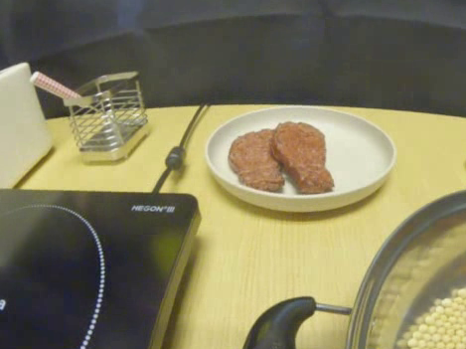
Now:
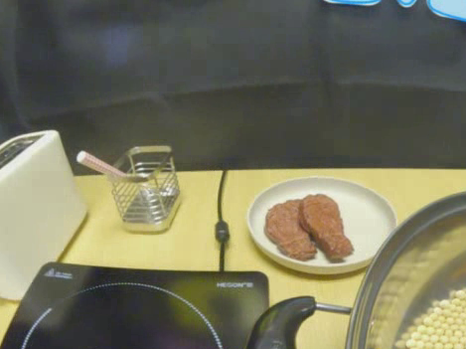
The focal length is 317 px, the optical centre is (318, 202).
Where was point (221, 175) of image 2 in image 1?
[200, 109]
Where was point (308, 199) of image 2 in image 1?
[285, 125]
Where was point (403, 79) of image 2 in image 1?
[413, 13]
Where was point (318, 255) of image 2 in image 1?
[285, 186]
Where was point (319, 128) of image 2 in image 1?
[315, 64]
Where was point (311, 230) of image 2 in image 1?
[281, 157]
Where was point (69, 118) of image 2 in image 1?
[56, 60]
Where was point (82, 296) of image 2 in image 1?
[6, 218]
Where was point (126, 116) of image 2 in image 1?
[110, 53]
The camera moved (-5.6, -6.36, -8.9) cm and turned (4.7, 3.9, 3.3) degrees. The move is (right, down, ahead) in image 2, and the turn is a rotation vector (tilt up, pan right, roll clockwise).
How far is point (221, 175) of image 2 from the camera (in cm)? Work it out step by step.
In image 1: (200, 109)
Lens distortion: too large to triangulate
Estimated depth ≈ 60.0 cm
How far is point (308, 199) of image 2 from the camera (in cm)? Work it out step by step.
In image 1: (285, 125)
Lens distortion: too large to triangulate
Estimated depth ≈ 47.3 cm
